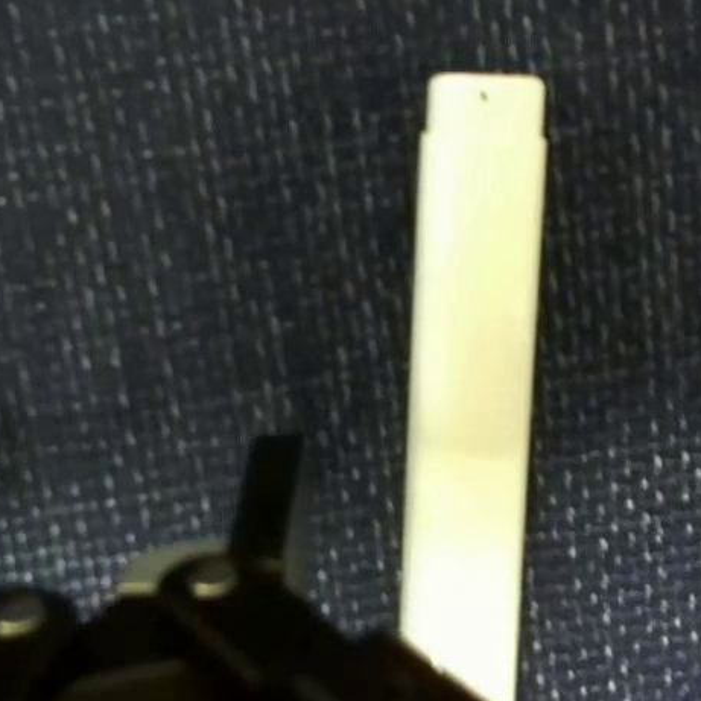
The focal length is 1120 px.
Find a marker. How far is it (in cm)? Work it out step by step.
Location: (475, 382)
Endpoints: (408, 390), (533, 396)
Span in pixels = √((533 - 408)² + (396 - 390)²) = 125 px
Real span ≈ 1.7 cm
Distance = focal length × real span / span in pixels = 1120 × 1.7 / 125 = 15.2 cm
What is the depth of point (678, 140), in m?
0.15
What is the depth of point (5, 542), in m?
0.16
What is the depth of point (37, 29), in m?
0.14
